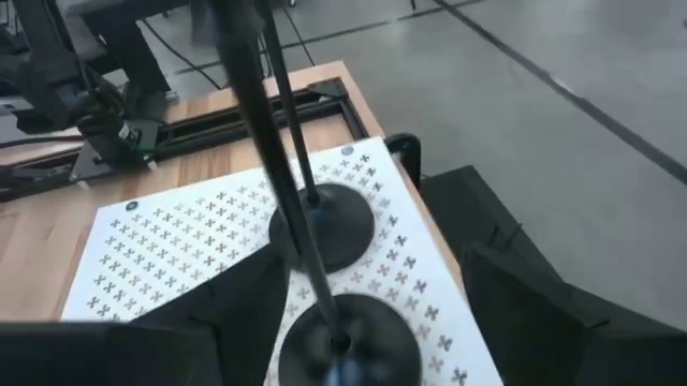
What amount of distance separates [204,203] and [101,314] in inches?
3.69

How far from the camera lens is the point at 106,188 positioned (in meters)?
0.530

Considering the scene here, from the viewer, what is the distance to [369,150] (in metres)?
0.268

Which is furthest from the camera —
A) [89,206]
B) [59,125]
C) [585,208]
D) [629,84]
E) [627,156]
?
[629,84]

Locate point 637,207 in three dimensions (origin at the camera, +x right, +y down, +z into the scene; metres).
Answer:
(1.143, 0.049, 1.346)

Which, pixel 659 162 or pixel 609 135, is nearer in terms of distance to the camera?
pixel 659 162

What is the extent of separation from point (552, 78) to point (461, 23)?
89.6 cm

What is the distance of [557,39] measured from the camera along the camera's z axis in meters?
2.209

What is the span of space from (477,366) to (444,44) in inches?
99.73

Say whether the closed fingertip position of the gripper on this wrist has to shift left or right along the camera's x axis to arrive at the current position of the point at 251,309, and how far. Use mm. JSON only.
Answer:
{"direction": "left", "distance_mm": 30}

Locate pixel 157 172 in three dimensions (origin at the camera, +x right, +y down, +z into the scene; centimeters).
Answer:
(-29.2, -3.5, 53.9)

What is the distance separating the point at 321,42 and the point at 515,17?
1400 millimetres

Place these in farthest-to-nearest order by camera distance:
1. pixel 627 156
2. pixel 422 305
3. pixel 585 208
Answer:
pixel 627 156 > pixel 585 208 > pixel 422 305

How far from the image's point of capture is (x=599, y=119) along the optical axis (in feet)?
5.519

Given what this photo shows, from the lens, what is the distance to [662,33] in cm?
208.5

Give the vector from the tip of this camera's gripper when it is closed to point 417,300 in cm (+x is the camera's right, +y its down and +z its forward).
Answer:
(2.8, 3.8, 7.4)

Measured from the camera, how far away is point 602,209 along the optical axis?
135.9cm

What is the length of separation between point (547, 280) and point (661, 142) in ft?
6.652

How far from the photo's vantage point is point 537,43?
7.234ft

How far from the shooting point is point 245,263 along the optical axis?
0.280 ft

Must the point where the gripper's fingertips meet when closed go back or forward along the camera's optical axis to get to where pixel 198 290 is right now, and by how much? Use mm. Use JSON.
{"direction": "back", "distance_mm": 39}

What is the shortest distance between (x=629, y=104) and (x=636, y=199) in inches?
25.83

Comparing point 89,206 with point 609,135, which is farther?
point 609,135

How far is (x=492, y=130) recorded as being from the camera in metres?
1.741

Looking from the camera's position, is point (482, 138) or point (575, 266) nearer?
point (575, 266)

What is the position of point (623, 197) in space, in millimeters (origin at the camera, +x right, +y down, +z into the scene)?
(1119, 12, 1383)

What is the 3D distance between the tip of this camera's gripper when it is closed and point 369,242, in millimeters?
103
